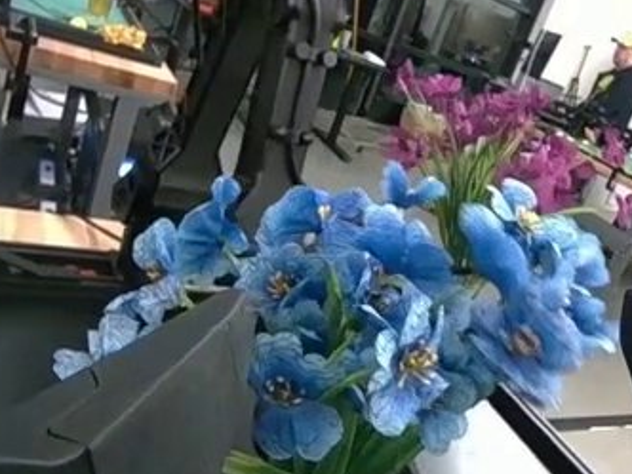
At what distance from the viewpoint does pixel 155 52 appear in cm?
175.0

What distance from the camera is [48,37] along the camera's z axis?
154.2 cm

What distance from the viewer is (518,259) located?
0.547 feet

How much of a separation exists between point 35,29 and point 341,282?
1531 millimetres

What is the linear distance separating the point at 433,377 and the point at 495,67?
18.879 feet

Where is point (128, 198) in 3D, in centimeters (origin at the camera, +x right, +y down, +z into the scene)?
(-18.1, -3.8, 63.2)

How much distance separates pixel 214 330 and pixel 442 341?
0.109m

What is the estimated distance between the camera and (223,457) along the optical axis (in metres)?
0.095

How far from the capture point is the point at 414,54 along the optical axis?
17.750 ft

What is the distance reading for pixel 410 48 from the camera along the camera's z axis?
17.729 feet

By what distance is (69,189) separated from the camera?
2193 mm

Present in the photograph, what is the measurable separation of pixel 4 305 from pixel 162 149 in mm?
195

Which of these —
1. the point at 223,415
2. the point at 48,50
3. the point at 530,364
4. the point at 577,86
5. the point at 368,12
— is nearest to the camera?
the point at 223,415

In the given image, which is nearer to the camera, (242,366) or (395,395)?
(242,366)

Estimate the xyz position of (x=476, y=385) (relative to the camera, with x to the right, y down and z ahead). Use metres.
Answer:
(0.049, 0.045, 0.183)

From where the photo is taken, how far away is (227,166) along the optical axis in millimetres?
604

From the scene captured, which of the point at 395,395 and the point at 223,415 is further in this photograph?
the point at 395,395

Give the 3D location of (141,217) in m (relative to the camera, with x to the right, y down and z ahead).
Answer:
(-0.163, -0.019, 0.613)

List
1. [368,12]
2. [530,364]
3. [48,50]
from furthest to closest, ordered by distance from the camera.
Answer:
[368,12]
[48,50]
[530,364]

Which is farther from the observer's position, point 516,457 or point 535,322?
point 516,457

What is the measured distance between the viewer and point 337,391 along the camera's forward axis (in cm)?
18.1

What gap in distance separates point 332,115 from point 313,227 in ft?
16.307

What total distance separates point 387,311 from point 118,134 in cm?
164.9
